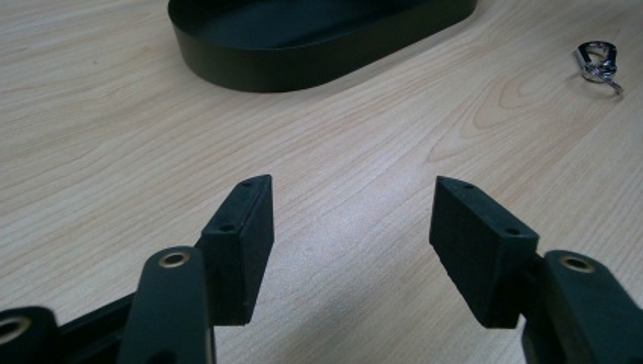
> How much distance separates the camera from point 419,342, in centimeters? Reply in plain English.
Along the camera's viewing axis, point 419,342 is 12.4 cm out.
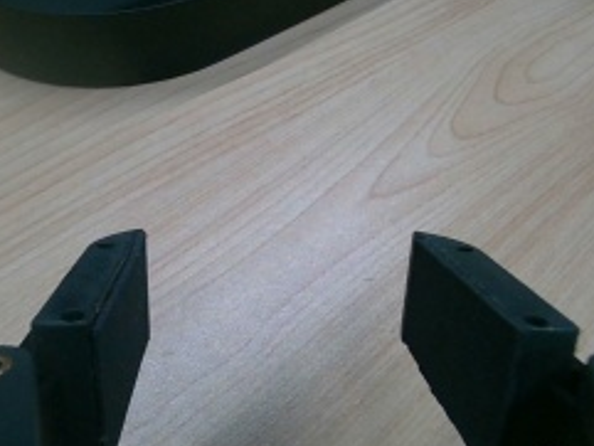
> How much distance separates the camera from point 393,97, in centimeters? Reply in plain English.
Along the camera's viewing axis, point 393,97 is 21.7 cm out.
